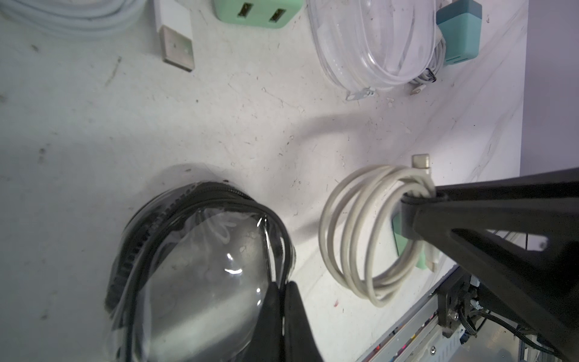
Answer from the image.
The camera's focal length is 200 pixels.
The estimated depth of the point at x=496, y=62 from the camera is 305 millimeters.
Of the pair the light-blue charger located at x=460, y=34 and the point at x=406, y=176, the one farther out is the light-blue charger located at x=460, y=34.
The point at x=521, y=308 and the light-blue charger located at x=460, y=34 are 219 millimeters apart.
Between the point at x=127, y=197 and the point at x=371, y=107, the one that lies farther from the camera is the point at x=371, y=107.
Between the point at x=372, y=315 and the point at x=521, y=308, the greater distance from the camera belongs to the point at x=372, y=315.
